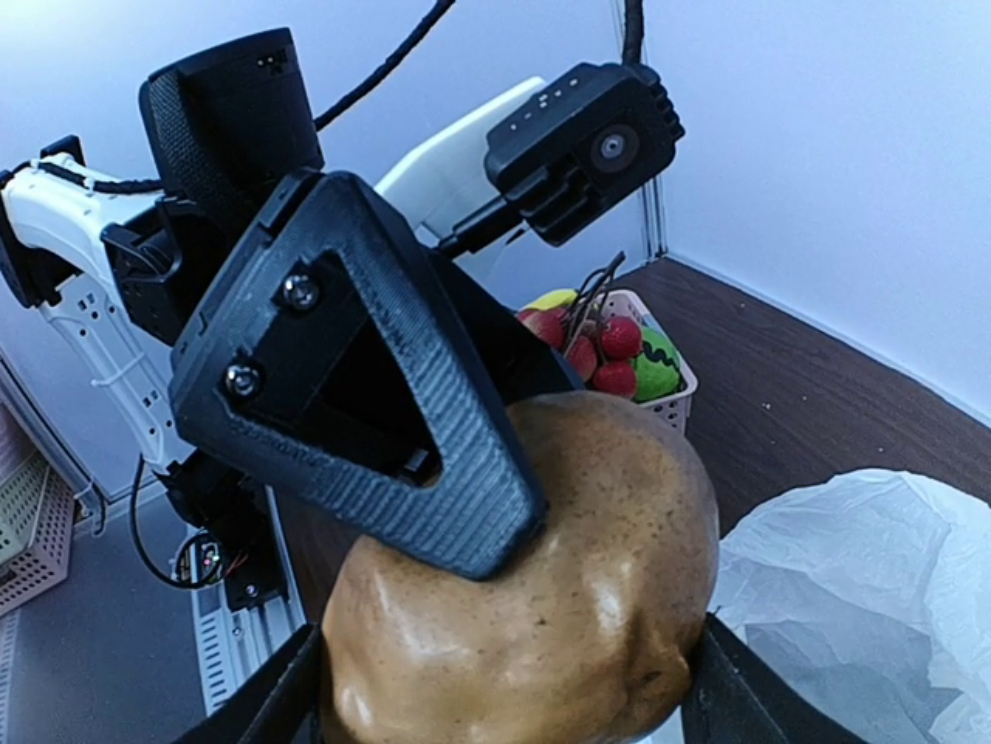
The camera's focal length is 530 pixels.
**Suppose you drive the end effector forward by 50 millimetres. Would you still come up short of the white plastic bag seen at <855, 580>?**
Yes

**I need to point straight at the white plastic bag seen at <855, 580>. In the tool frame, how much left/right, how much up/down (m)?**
right: 0.18, down: 0.10

